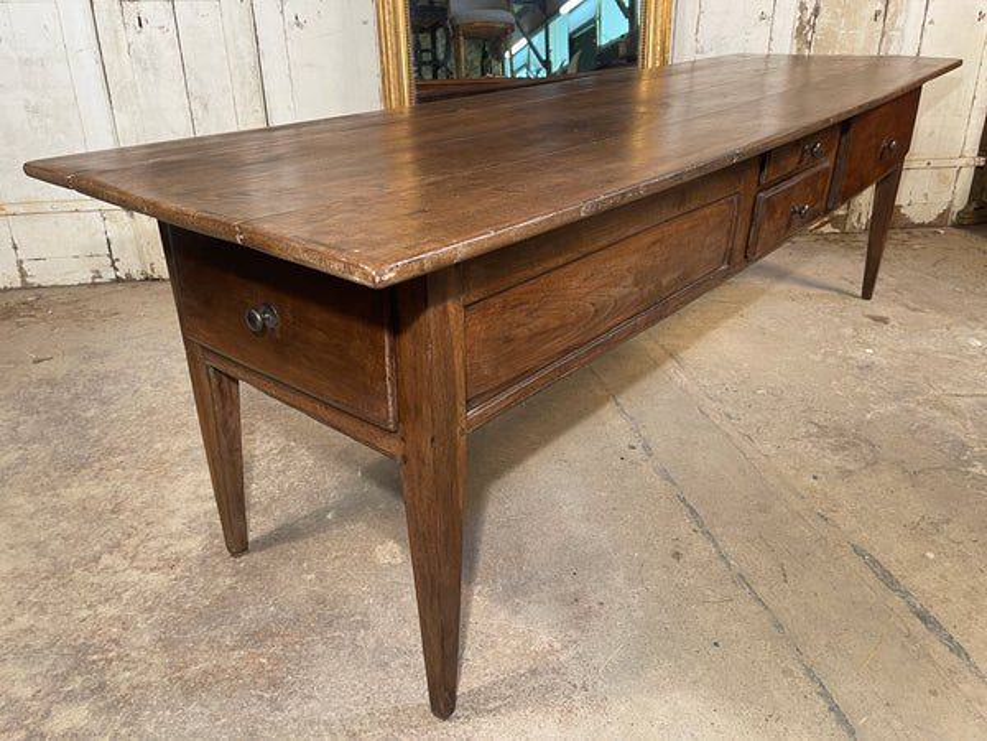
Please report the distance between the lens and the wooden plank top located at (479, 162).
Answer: 104.2 in
